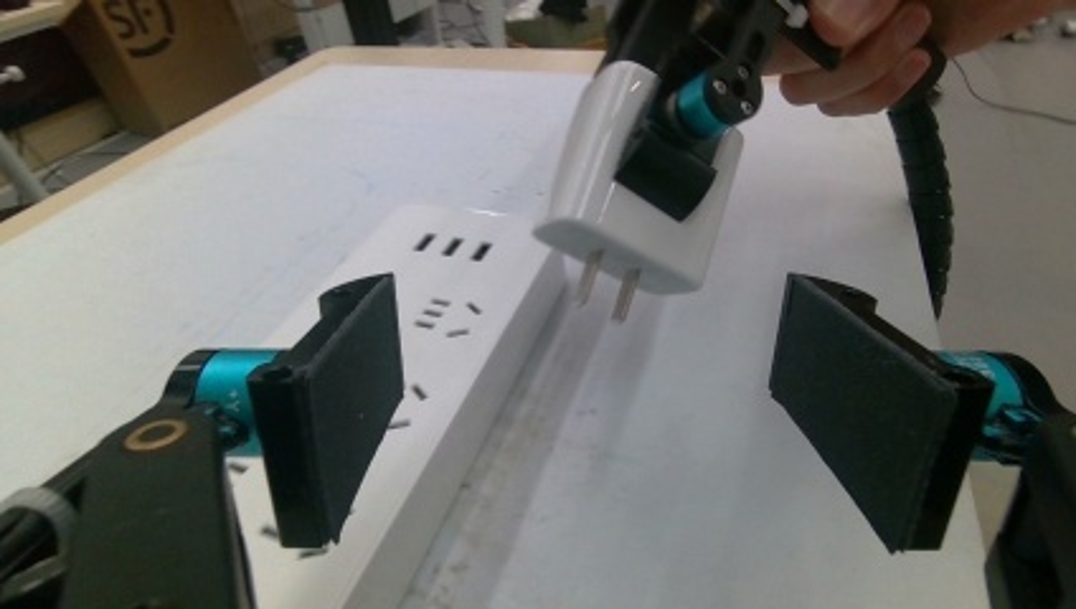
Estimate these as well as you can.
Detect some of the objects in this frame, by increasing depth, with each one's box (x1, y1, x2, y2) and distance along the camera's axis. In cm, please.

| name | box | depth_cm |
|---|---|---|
| white power strip | [231, 208, 566, 609] | 21.8 |
| brown cardboard box | [63, 0, 259, 134] | 208.5 |

